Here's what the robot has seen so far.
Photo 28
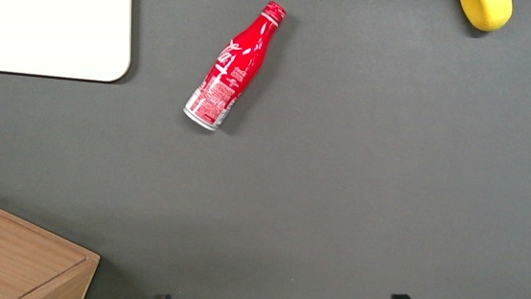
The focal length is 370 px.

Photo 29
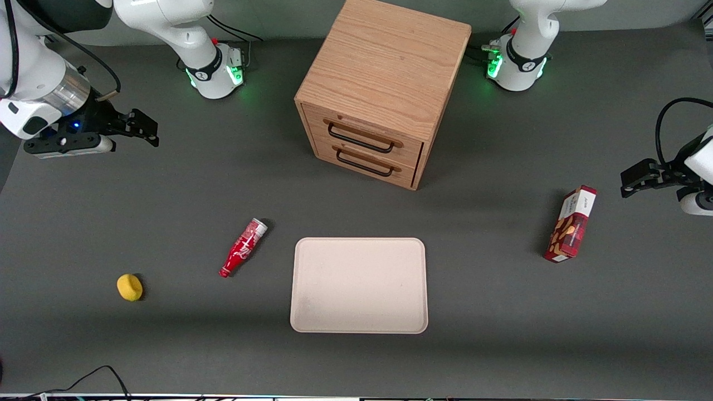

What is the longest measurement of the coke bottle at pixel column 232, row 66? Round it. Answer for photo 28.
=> I'd say 0.19 metres.
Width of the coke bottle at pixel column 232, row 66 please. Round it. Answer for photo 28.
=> Somewhere near 0.05 metres.
